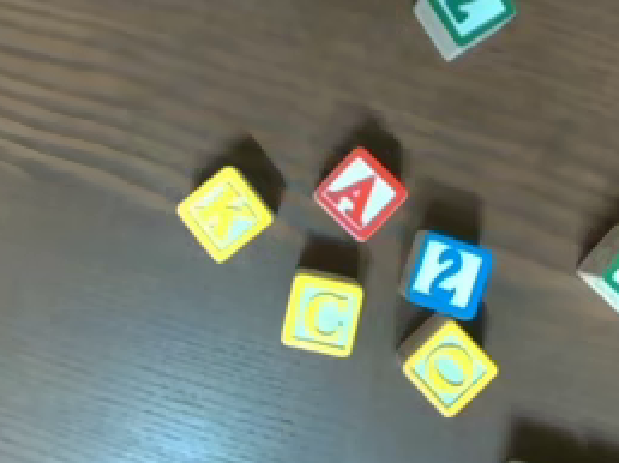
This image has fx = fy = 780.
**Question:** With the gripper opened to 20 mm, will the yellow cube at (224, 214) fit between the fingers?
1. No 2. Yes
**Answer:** 1.

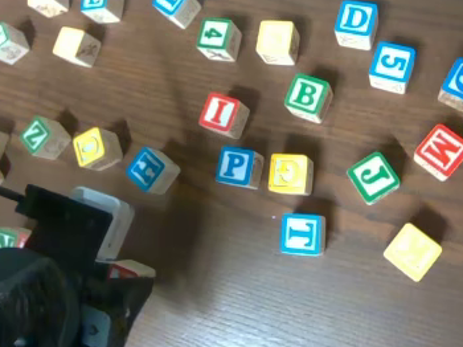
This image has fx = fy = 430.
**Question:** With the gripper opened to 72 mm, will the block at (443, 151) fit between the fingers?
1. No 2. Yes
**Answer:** 2.

